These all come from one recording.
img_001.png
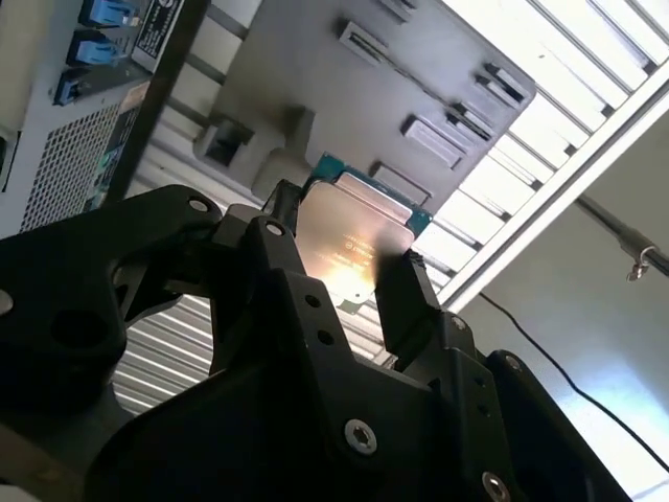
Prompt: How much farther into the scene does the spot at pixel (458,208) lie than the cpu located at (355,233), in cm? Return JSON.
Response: {"result_cm": 25.8}

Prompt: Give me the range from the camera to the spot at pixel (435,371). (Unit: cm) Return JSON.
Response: {"result_cm": 9.8}

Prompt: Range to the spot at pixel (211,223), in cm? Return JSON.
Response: {"result_cm": 10.5}

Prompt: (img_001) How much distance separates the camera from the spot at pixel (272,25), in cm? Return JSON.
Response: {"result_cm": 31.1}

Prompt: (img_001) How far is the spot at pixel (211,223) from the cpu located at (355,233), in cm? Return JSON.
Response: {"result_cm": 5.1}

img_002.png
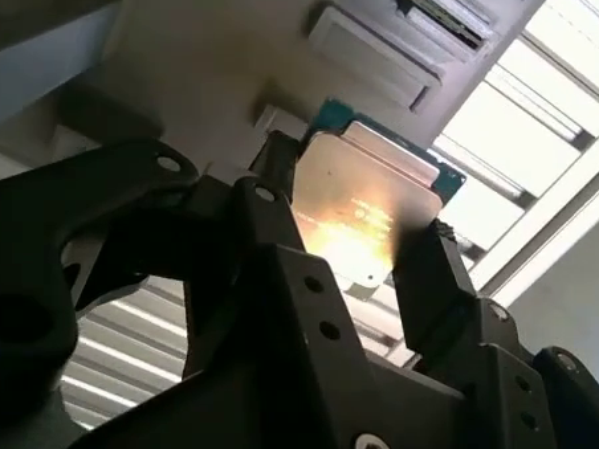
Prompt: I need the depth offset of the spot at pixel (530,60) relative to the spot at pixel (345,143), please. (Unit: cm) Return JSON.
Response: {"result_cm": 9.3}

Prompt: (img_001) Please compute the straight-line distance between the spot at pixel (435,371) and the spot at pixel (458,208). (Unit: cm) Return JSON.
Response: {"result_cm": 32.1}

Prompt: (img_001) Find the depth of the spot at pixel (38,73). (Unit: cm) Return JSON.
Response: {"result_cm": 17.4}

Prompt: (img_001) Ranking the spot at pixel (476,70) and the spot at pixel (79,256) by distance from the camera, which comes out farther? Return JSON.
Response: {"result": "spot at pixel (476,70)"}

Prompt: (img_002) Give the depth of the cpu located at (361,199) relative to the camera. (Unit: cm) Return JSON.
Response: {"result_cm": 13.8}

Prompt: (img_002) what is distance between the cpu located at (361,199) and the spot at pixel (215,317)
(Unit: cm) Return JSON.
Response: {"result_cm": 5.7}

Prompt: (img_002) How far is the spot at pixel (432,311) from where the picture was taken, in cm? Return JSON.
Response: {"result_cm": 12.8}

